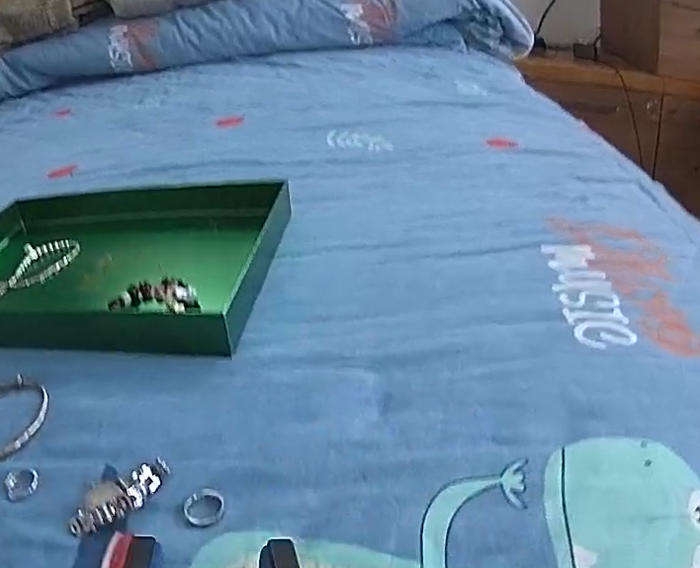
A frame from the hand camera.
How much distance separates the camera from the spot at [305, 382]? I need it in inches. That's 14.1in.
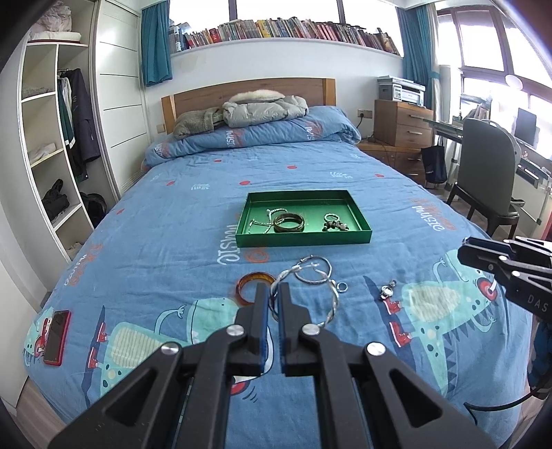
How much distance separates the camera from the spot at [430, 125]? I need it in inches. That's 48.3in.
